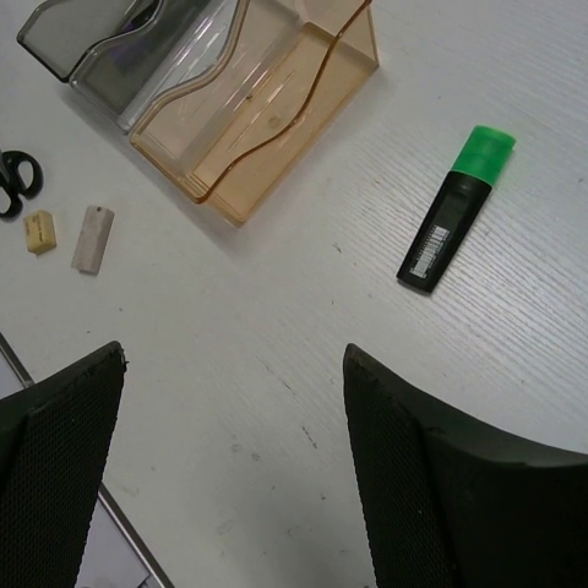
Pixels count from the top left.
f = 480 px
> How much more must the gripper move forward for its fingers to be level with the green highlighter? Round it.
15 centimetres
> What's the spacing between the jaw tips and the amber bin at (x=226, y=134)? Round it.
27 centimetres
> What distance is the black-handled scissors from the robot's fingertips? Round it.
40 centimetres
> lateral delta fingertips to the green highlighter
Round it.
Right by 13 centimetres
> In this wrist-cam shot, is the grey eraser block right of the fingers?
No
